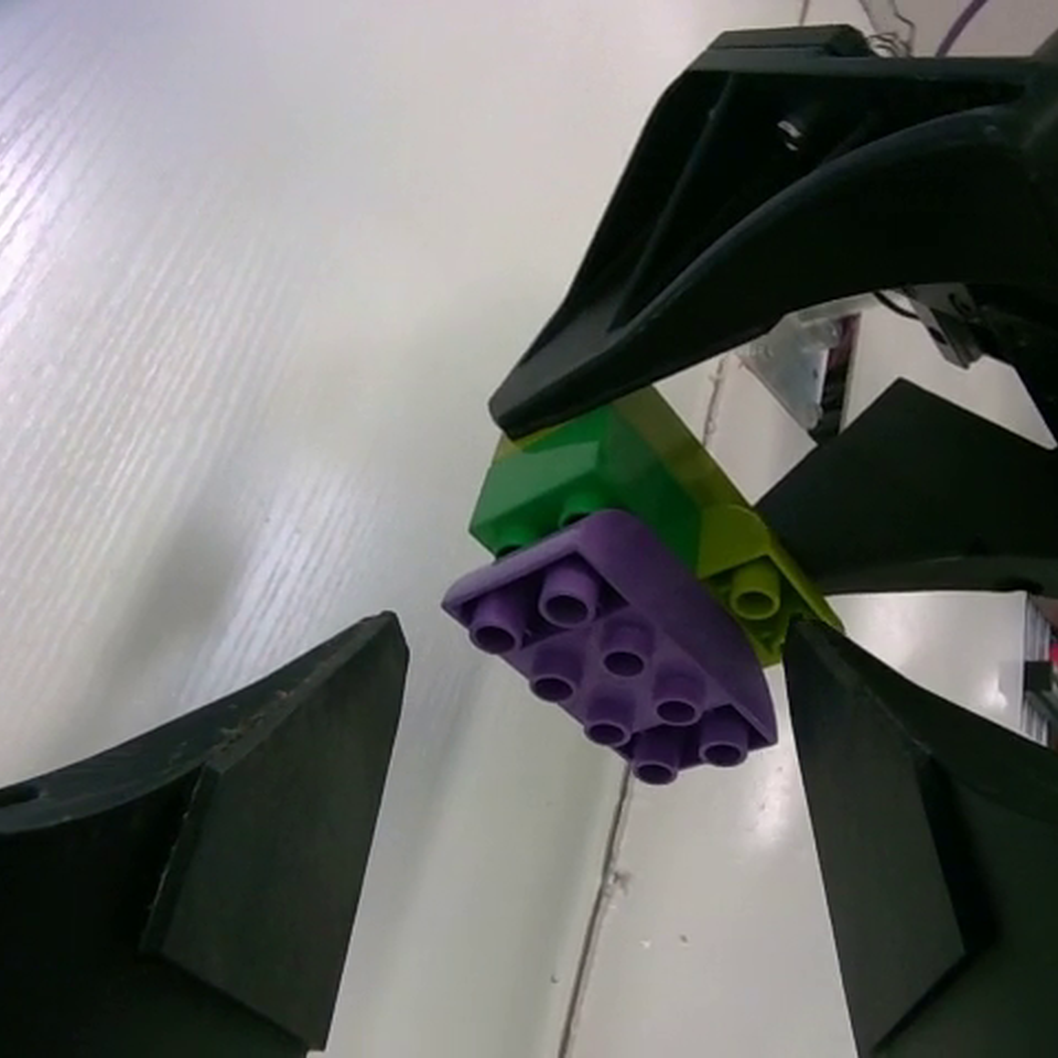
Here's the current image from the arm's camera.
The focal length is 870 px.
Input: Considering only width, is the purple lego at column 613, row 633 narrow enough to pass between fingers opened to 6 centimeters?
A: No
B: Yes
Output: B
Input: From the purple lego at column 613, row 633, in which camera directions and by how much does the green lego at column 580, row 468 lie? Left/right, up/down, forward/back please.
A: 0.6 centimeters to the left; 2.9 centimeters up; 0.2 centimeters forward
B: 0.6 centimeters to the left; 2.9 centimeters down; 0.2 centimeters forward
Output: A
